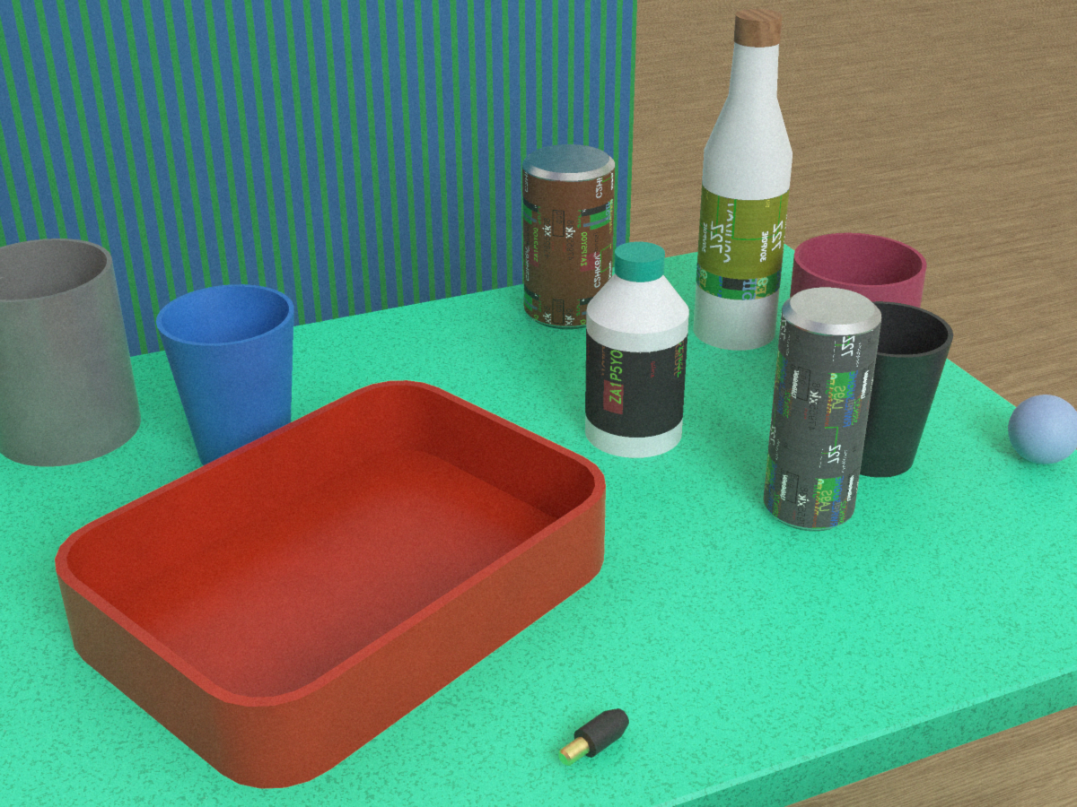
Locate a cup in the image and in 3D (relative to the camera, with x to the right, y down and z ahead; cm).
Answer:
[232, 374], at (-17.7, -1.7, 77.6)

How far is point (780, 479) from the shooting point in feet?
2.495

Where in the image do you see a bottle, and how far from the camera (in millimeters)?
[635, 357], 802 millimeters

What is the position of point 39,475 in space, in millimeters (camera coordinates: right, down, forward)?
(-308, 45, 825)

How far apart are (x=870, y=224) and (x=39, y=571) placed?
2.418m

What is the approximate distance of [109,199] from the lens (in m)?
1.196

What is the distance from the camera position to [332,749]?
61.0cm

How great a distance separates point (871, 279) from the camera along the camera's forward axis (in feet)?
3.118

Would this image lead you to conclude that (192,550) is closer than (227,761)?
No

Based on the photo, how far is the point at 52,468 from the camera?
83.2 cm

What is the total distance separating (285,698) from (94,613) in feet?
0.401

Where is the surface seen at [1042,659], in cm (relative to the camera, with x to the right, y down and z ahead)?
(25.5, 13.0, 67.6)

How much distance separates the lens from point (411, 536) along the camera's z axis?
763mm

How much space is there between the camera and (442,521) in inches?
30.55

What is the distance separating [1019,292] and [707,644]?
2.122m

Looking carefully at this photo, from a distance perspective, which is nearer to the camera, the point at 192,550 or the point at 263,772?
the point at 263,772

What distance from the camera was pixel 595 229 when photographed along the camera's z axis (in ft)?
3.114

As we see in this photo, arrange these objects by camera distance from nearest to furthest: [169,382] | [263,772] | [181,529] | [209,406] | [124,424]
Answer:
[263,772], [181,529], [209,406], [124,424], [169,382]

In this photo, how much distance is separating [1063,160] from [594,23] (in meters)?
2.279
